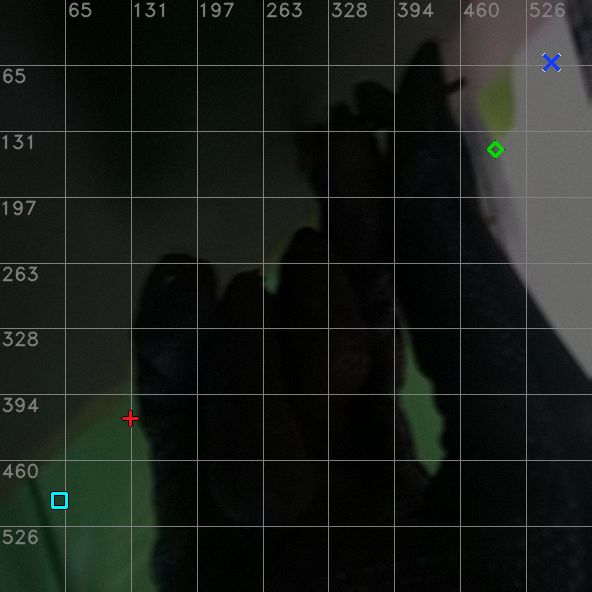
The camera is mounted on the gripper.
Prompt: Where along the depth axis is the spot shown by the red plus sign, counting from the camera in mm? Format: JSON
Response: {"estimate_mm": 1167}

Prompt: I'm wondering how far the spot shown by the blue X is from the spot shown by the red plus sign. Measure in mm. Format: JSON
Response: {"estimate_mm": 3569}

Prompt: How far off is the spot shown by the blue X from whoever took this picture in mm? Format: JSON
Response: {"estimate_mm": 2644}

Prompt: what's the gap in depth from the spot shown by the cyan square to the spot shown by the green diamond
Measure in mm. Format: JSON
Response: {"estimate_mm": 1417}

